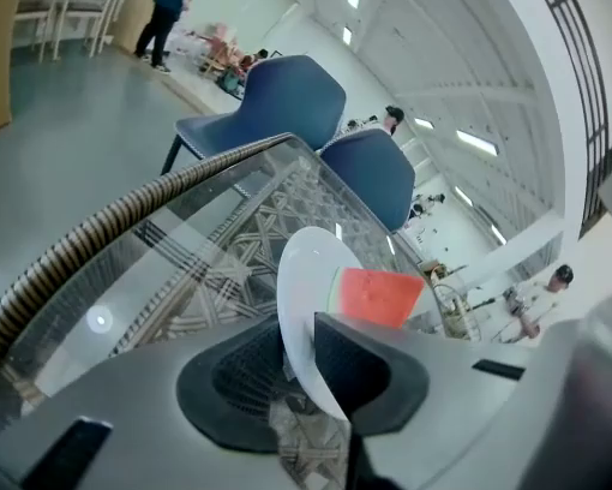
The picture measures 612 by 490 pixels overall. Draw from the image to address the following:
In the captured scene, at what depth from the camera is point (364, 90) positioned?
391.4cm

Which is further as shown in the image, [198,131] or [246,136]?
[246,136]

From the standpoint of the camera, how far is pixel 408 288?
0.120m

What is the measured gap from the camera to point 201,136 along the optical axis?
430 millimetres

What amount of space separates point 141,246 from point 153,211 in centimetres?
2.1

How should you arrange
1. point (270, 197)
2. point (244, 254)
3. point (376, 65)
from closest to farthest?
1. point (244, 254)
2. point (270, 197)
3. point (376, 65)

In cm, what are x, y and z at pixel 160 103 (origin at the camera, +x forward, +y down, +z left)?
(85.8, -101.0, 107.2)

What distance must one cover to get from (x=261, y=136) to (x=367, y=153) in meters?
0.422

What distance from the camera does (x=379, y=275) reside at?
127mm

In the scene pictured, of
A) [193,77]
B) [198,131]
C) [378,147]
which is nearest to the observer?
[198,131]

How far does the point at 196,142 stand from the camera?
40.7 centimetres

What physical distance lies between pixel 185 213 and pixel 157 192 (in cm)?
2.2

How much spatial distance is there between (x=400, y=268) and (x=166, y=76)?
7.877 feet

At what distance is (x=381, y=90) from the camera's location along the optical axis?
3849 mm

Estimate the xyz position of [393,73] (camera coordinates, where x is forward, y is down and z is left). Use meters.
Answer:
(2.976, -3.988, -2.138)

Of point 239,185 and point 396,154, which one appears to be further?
point 396,154

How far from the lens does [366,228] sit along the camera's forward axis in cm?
35.2

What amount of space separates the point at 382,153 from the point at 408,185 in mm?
168

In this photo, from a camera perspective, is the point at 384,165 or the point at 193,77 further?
the point at 193,77

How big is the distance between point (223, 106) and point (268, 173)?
2.461 meters

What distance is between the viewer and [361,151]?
0.564 m

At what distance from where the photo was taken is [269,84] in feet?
1.751

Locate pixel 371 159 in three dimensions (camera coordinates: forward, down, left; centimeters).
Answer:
(57.9, -30.0, -23.5)
